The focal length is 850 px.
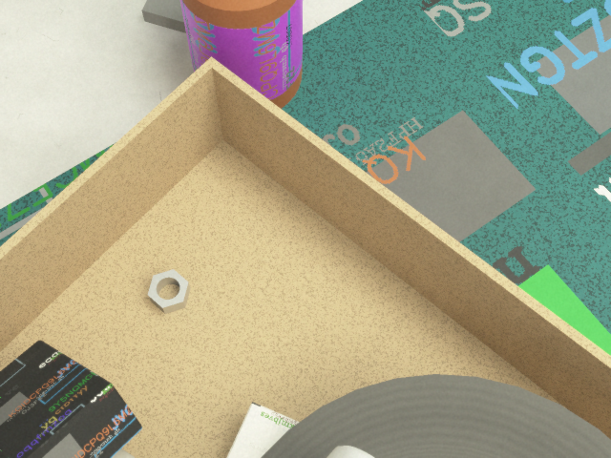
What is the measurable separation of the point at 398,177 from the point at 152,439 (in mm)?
198

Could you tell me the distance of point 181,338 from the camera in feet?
1.465

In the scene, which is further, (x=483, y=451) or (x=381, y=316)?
(x=381, y=316)

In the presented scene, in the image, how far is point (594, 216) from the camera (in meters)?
0.481

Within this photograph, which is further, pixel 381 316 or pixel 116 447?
pixel 381 316

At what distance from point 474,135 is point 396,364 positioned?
14.9 cm

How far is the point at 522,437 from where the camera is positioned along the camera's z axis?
1.163 feet

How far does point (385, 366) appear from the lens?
0.441 m

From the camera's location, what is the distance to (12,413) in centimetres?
35.4

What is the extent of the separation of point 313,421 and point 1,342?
170 mm

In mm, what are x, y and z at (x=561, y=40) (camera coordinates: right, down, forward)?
(160, -118, 532)

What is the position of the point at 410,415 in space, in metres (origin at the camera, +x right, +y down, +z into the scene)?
(0.046, 0.082, 0.373)

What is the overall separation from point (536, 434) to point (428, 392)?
0.049 metres

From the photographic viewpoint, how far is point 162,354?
0.443 meters

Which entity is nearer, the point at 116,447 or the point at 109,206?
the point at 116,447

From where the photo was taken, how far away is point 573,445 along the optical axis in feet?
1.133

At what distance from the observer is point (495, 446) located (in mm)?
358
